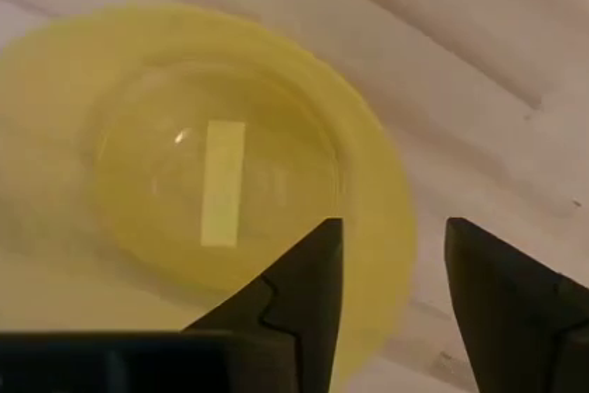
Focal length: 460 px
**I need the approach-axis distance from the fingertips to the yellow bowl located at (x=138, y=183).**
0.06 m

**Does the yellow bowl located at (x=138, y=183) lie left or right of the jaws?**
left

